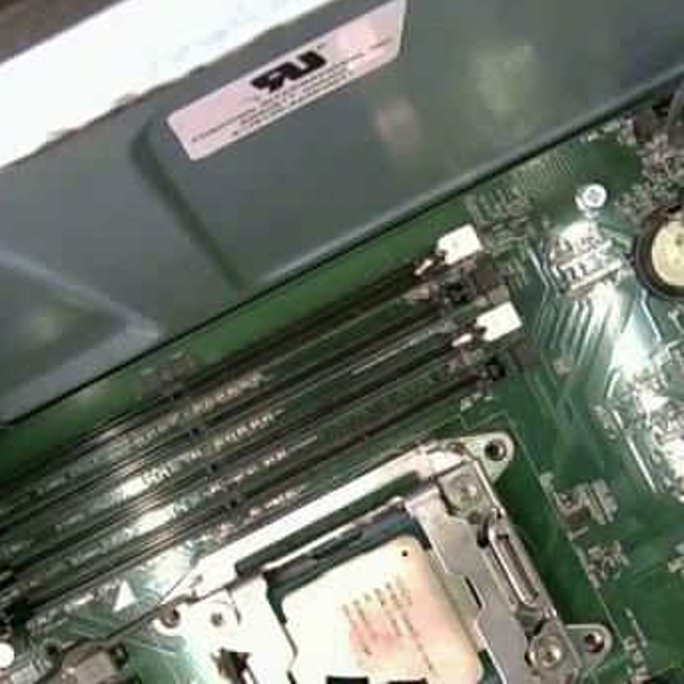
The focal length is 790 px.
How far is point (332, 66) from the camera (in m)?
0.094
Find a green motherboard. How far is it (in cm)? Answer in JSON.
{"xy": [587, 365], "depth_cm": 20.3}
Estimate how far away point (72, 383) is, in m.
0.202
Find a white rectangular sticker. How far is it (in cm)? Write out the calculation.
Pixel: (361, 46)
Edges: (179, 139), (402, 24)
Span in pixels = √((402 − 179)² + (139 − 24)²) = 251 px
Real span ≈ 3.0 cm
Distance = focal length × real span ÷ span in pixels = 790 × 3.0 ÷ 251 = 9.4 cm
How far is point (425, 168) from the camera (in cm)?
17.2
